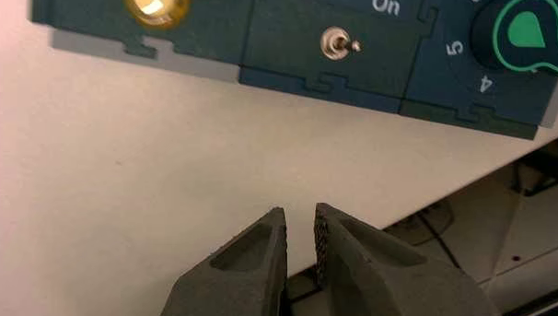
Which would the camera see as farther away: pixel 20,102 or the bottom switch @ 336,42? pixel 20,102
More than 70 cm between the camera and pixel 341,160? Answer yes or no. No
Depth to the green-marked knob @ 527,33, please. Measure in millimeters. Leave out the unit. 226
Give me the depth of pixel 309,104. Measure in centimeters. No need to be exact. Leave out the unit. 33
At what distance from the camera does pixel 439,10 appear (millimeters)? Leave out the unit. 237
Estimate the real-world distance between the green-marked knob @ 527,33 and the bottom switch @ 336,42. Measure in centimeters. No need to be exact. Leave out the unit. 11
